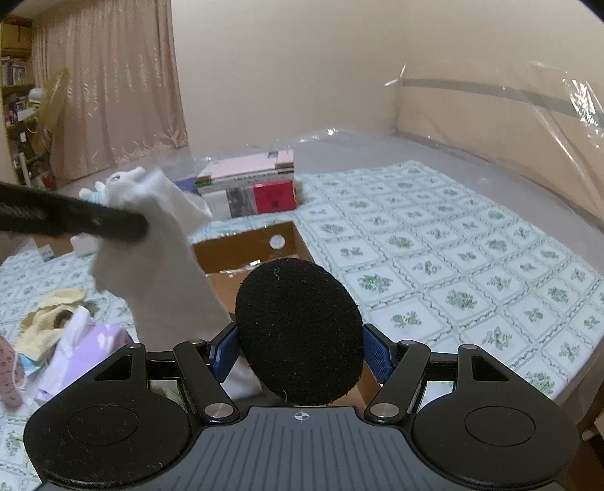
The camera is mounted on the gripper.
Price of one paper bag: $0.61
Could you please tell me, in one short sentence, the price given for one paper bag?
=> The price given for one paper bag is $0.61.
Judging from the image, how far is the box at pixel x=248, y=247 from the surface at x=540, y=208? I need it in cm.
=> Estimated: 77.2 centimeters.
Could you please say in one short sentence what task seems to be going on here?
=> The gripper seems to be holding a dark, fuzzy round item, perhaps while sorting or packing things.
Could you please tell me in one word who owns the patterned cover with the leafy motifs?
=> Unknown
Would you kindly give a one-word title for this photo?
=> Bedroom
